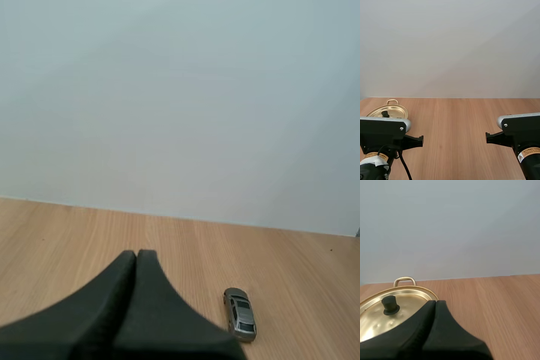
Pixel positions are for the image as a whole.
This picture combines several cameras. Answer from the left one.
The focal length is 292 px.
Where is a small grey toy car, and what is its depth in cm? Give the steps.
Position in the image: (240, 314)
Opposite edges: (235, 288), (245, 342)
Apparent span = sqrt((245 - 235)^2 + (342 - 288)^2) = 55 px
Real span ≈ 6.1 cm
Depth = focal length * real span / apparent span = 292 * 6.1 / 55 = 32.4 cm
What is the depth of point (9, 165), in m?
0.460
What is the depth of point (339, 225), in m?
0.545
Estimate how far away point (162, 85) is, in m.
0.422
